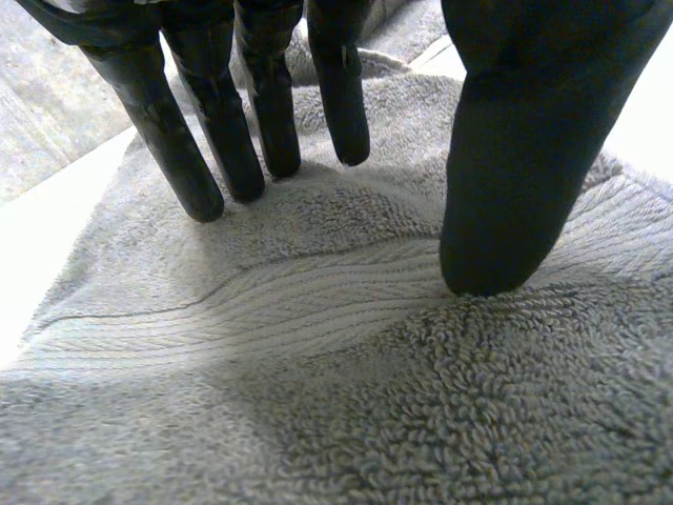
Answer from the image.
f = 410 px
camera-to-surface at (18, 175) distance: 621 mm
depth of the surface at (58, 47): 619 mm
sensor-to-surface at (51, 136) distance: 636 mm
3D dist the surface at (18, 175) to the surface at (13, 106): 99 mm
